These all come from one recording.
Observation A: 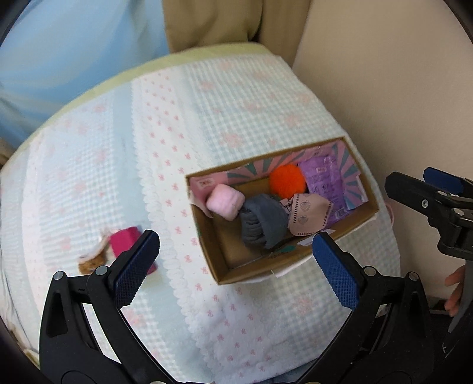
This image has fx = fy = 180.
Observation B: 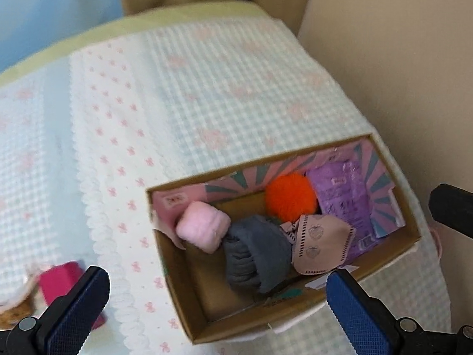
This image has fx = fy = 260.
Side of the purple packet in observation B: right.
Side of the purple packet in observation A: right.
